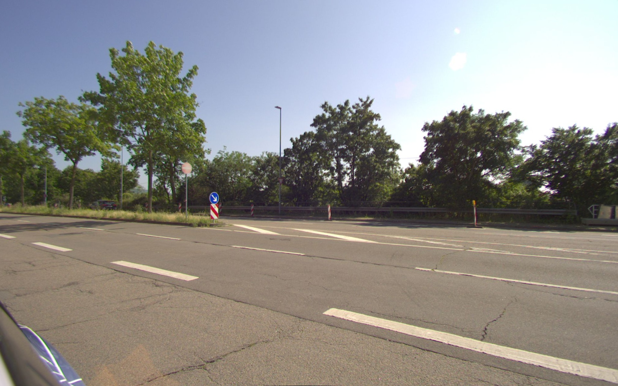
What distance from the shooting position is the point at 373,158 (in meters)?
26.9

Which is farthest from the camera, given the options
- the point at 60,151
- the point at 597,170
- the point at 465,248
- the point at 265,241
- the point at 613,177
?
the point at 60,151

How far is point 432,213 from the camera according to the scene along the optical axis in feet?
78.1

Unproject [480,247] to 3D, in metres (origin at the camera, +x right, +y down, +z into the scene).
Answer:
(4.81, 1.47, 8.77)

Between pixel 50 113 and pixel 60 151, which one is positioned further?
pixel 60 151

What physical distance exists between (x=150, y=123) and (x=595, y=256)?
66.8 feet

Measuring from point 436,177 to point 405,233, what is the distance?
1278cm

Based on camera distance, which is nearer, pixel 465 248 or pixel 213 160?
pixel 465 248

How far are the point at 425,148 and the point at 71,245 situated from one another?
72.9 ft

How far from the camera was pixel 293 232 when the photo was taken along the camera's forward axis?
12.7 metres

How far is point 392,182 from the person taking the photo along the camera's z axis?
2777cm

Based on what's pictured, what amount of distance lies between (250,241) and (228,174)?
3113 centimetres

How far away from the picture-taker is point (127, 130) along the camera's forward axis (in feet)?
64.8

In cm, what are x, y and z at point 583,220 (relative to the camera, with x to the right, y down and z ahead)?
(1593, 161, 1833)

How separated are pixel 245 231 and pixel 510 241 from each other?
9.54 m

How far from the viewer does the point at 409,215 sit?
23832 millimetres

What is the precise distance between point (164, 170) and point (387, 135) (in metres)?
29.6

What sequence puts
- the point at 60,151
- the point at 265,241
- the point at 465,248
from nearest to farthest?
the point at 465,248
the point at 265,241
the point at 60,151

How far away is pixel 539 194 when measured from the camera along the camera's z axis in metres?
24.0

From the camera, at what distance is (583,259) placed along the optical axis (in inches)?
276

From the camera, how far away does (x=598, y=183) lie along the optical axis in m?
18.7

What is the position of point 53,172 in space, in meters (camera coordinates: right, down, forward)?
(-56.12, -4.26, 72.05)

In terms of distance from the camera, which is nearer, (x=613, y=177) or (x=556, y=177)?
(x=613, y=177)
